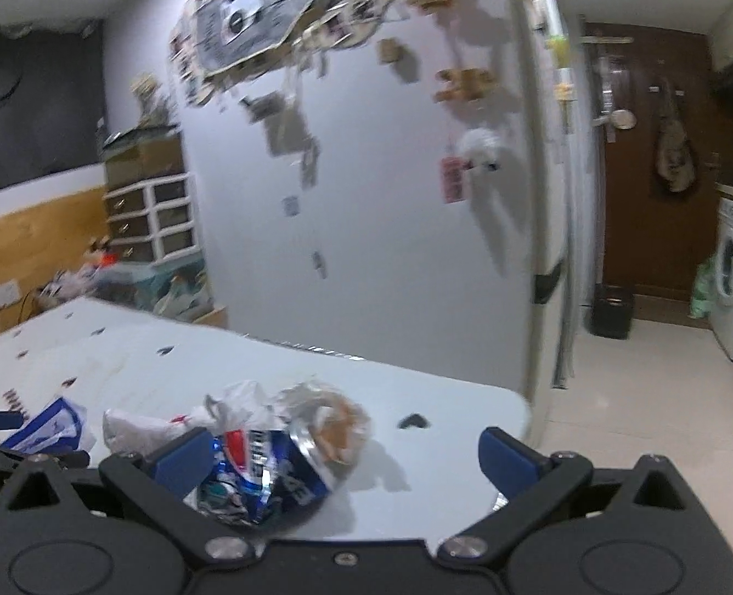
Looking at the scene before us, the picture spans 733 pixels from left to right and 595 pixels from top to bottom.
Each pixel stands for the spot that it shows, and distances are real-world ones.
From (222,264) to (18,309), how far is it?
36.13 inches

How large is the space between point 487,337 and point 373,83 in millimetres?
683

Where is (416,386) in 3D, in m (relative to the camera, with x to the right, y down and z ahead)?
(0.053, 0.095, 0.427)

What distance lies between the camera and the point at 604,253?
2.513m

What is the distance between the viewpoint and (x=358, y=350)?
1.202 meters

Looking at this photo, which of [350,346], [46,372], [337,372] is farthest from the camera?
[350,346]

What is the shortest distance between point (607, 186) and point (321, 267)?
2227 mm

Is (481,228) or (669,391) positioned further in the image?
(669,391)

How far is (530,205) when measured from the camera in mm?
824

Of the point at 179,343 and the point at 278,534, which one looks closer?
the point at 278,534

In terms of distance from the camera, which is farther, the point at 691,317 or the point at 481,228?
the point at 691,317

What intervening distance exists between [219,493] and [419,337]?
0.867m

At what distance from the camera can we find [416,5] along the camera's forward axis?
2.470 feet

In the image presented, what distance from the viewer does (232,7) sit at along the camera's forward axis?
1.001m

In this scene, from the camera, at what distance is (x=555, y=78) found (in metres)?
0.939

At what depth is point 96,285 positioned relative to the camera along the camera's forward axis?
4.177 feet

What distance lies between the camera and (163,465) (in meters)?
0.090

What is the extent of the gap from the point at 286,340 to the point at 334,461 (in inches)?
42.89

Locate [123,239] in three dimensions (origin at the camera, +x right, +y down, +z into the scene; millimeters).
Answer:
(-898, -233, 1323)

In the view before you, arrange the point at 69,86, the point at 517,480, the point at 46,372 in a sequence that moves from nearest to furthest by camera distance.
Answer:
the point at 517,480, the point at 46,372, the point at 69,86

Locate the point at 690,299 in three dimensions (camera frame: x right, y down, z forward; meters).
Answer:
(2.297, -0.040, 2.228)

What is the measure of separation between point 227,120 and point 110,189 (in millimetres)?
562

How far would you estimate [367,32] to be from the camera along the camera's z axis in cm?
85.7
